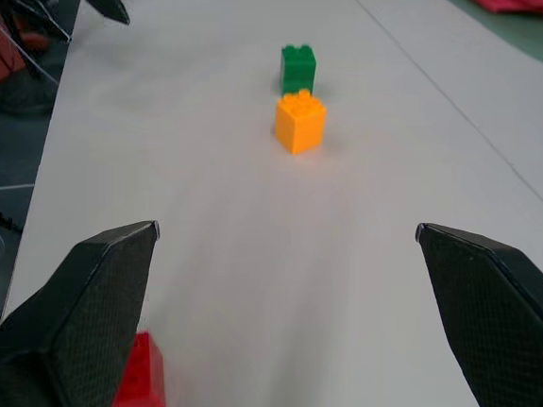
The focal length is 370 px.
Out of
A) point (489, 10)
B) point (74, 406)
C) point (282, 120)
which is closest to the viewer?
point (74, 406)

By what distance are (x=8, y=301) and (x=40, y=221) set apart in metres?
0.064

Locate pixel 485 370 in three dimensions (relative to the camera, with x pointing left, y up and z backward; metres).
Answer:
(-0.041, -0.032, -0.071)

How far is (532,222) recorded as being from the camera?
0.922ft

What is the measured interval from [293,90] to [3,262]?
35.8 centimetres

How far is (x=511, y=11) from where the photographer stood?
21.64 inches

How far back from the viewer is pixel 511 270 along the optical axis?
0.223 ft

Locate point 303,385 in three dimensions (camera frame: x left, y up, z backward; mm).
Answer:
(-17, -96, -196)

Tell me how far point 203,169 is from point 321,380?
0.591ft

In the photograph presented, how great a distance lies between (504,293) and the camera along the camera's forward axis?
0.217ft

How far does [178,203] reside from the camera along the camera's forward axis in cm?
27.8

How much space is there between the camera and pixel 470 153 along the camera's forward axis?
1.093 feet

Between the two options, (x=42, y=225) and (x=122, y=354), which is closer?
(x=122, y=354)

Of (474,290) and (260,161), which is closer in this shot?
(474,290)

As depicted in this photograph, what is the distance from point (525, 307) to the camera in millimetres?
62

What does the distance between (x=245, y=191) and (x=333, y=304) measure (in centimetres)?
11.0

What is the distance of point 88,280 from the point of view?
6.3cm

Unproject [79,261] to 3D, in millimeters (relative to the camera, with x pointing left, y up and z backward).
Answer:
(35, -11, -67)

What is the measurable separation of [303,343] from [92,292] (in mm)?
169

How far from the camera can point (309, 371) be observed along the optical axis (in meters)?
0.201

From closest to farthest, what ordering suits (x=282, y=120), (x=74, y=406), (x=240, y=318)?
(x=74, y=406) → (x=240, y=318) → (x=282, y=120)

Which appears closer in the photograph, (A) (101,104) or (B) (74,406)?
(B) (74,406)

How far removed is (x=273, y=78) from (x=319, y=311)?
0.262m
